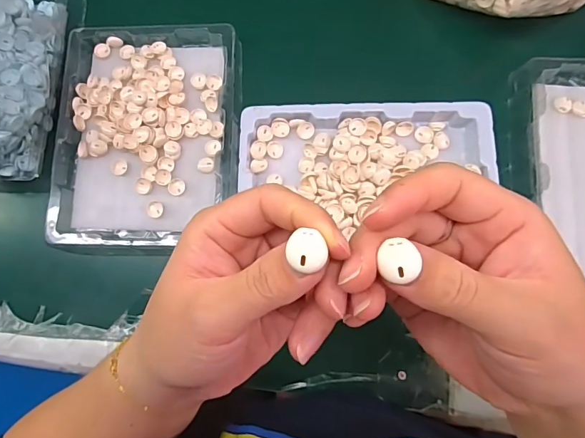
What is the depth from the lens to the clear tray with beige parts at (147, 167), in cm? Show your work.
Opposite edges: (143, 27), (143, 248)
True size across the line of sight ≈ 20.8 cm
Size in the image = 248 - 27 = 221 px
Focal length ≈ 420 px
Depth = focal length * true size / size in the image = 420 * 20.8 / 221 = 39.5 cm
